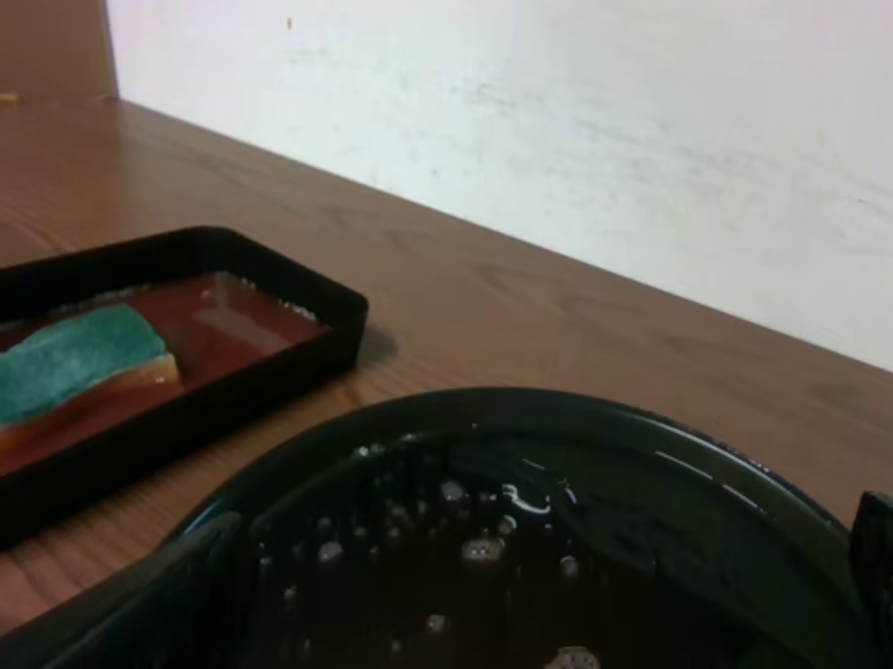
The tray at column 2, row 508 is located 272 millimetres from the end effector's fingertips.
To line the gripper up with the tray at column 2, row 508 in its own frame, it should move 222 millimetres left and 99 millimetres down.
